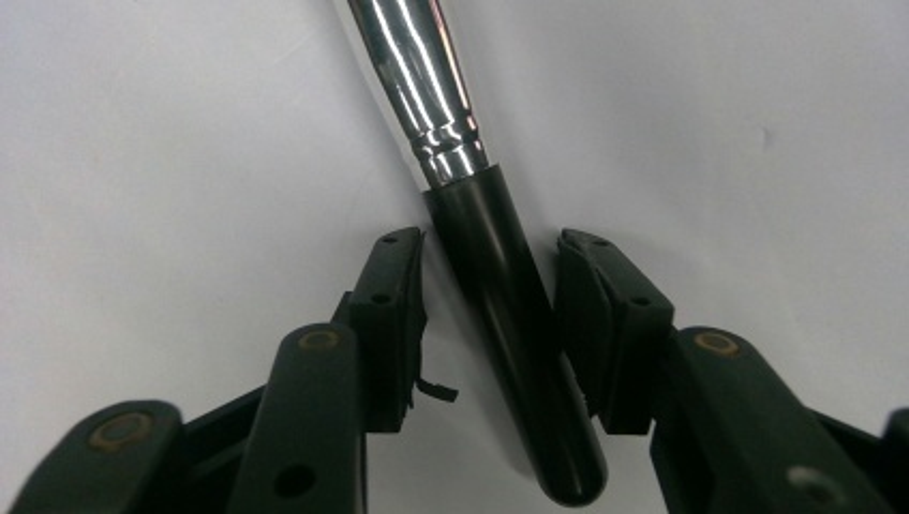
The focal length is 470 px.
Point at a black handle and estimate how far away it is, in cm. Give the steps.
Location: (472, 208)
Opposite edges: (491, 353), (553, 330)
Apparent span = sqrt((553 - 491)^2 + (353 - 330)^2) = 66 px
Real span ≈ 1.2 cm
Depth = focal length * real span / apparent span = 470 * 1.2 / 66 = 8.5 cm
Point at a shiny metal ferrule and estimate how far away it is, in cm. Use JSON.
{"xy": [401, 26], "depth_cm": 8.0}
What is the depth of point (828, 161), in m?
0.103
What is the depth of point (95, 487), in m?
0.045
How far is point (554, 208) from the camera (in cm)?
10.5
